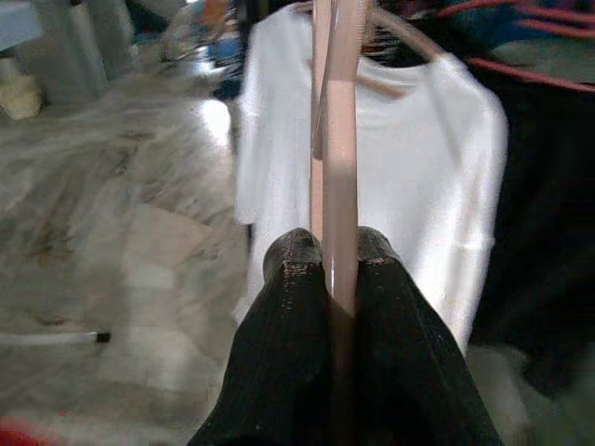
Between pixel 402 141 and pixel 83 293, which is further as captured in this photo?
pixel 83 293

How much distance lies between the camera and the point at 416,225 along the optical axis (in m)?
0.43

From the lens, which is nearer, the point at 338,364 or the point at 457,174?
the point at 338,364

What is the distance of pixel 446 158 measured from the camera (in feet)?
1.21

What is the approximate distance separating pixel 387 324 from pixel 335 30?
0.198ft

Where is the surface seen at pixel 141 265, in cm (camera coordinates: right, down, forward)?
(-44.7, 13.1, 108.5)

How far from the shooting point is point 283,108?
539mm

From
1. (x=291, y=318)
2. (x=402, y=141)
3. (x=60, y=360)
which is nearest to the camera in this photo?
(x=291, y=318)

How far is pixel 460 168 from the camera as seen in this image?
14.26 inches

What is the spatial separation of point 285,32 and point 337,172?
464 millimetres

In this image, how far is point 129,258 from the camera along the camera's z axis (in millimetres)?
1104

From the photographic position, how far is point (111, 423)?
80.3 centimetres

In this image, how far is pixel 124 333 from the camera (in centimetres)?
93.0

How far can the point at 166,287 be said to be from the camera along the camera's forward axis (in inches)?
40.33

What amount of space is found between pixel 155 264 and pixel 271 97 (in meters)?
0.72

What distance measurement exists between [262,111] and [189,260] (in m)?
0.64

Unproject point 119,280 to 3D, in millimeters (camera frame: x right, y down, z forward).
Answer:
(-493, 168, 1045)

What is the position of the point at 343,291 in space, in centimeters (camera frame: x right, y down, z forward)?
(0.9, 1.3, 6.9)

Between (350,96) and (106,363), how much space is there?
989 millimetres

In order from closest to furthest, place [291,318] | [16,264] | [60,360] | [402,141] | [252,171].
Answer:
[291,318], [402,141], [252,171], [60,360], [16,264]

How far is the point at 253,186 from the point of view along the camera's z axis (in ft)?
2.27

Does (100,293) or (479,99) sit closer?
(479,99)

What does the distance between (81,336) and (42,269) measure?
0.30 m
